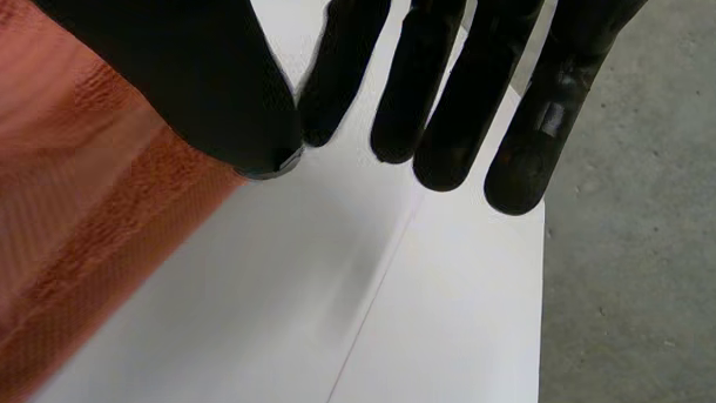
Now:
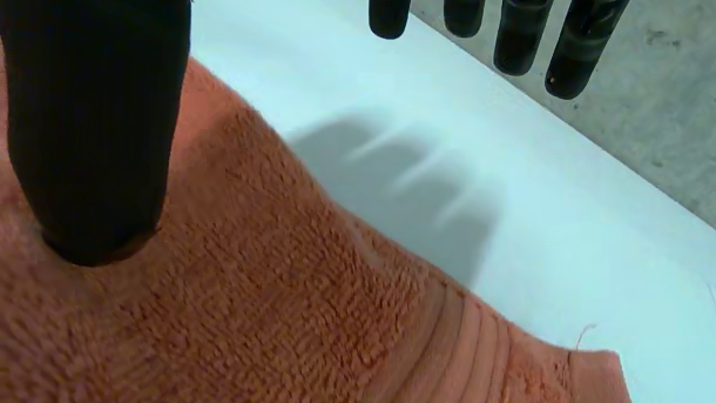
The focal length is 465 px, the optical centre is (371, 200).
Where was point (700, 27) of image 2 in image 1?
out of view
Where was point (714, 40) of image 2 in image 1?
out of view
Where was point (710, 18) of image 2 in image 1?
out of view
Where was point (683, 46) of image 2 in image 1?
out of view
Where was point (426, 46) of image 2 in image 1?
out of view
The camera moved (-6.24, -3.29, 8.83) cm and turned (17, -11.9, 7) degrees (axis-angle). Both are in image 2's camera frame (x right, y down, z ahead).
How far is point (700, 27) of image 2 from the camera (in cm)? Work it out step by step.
Match in image 1: out of view, so can't triangulate
Depth ≈ 39.7 cm
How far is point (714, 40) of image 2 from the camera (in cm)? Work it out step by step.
Match in image 1: out of view, so can't triangulate
Depth ≈ 39.5 cm
